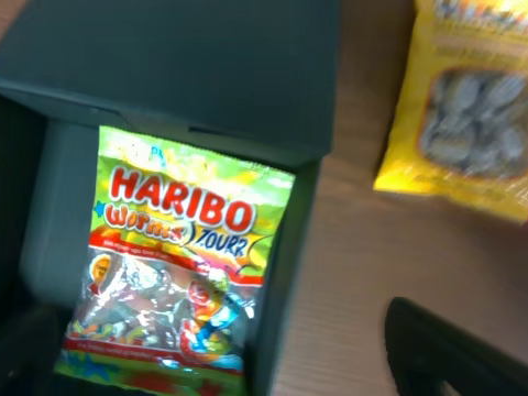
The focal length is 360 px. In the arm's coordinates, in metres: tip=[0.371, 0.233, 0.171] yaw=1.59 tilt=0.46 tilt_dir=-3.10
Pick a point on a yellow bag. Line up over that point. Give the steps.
Yellow bag: pixel (488, 43)
Where the gripper would land: (219, 253)
Error right in the image ≈ 0.190 m
Error up in the image ≈ 0.148 m
Image right, in the arm's axes = (cos(yaw), sin(yaw)) = (cos(1.59), sin(1.59)) = (-0.019, 1.000)
Image up, in the arm's axes = (-sin(yaw), cos(yaw)) = (-1.000, -0.019)
Move = error right · image right + error up · image up = 0.190 · (-0.019, 1.000) + 0.148 · (-1.000, -0.019) = (-0.152, 0.187) m
New position = tip + move = (0.371, 0.233) + (-0.152, 0.187) = (0.219, 0.420) m
Distance to move = √((-0.152)² + 0.187²) = 0.241 m
Already lined up (within 0.02 m)? 0.241 ≥ 0.02, so no
